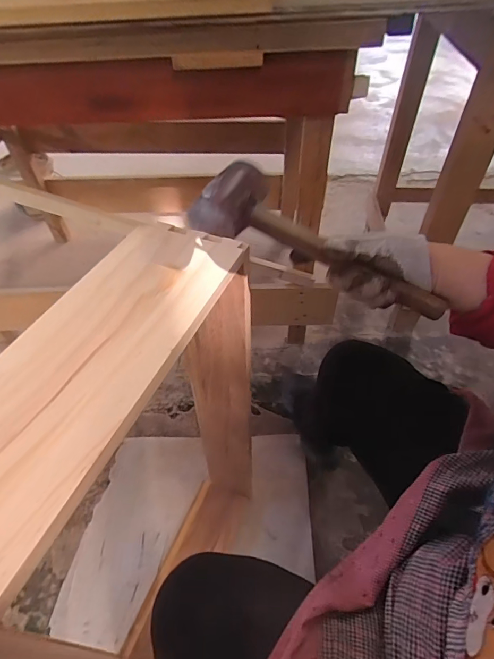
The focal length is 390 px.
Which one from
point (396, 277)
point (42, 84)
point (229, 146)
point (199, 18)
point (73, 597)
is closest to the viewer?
point (396, 277)

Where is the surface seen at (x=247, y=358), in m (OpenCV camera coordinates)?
(0.000, 0.038, 0.519)

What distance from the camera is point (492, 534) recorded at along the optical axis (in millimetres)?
283

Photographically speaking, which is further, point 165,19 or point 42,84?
point 42,84

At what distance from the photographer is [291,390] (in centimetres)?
101.9

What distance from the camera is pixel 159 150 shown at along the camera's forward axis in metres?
1.360

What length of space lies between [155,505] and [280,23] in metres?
0.935

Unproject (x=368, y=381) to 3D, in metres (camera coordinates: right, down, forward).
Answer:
(0.184, 0.079, 0.595)

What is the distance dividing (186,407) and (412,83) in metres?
1.081

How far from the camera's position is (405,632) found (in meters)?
0.379

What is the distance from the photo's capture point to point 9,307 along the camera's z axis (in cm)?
109.4

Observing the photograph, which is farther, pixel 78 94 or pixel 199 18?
pixel 78 94

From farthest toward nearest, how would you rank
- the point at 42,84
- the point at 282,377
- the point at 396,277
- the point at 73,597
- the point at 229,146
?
1. the point at 229,146
2. the point at 282,377
3. the point at 73,597
4. the point at 42,84
5. the point at 396,277

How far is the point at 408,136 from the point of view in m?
1.253

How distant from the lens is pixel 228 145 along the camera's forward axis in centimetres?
134.4

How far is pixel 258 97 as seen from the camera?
68.5 centimetres

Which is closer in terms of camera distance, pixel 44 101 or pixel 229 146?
pixel 44 101

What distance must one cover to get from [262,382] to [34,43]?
2.845 ft

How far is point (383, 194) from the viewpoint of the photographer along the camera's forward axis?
144.6cm

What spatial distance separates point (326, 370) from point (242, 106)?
0.486 meters

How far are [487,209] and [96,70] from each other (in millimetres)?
1568

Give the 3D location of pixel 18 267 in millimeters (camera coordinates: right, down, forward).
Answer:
(-939, -256, 1620)

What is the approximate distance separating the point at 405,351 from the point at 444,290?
0.765 metres
